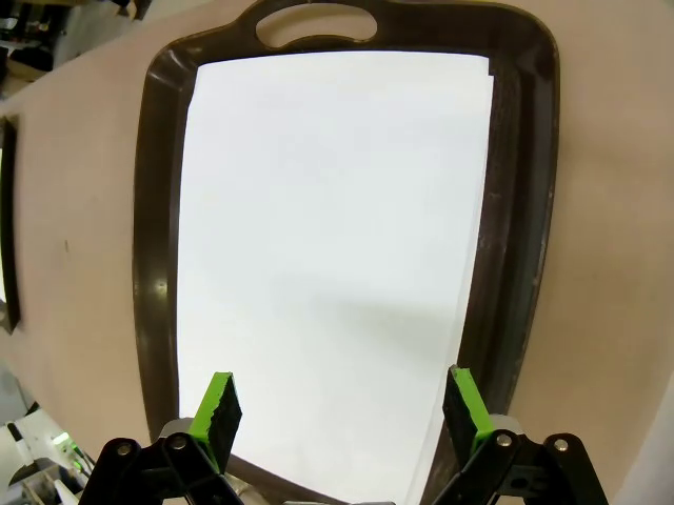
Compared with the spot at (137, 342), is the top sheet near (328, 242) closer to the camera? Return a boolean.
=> true
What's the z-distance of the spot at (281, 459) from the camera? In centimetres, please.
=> Close to 27.7 cm.
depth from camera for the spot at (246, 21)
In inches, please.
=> About 8.2 in.
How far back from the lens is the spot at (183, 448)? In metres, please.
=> I'd say 0.087 m.
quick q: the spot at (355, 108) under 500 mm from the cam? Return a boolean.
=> true
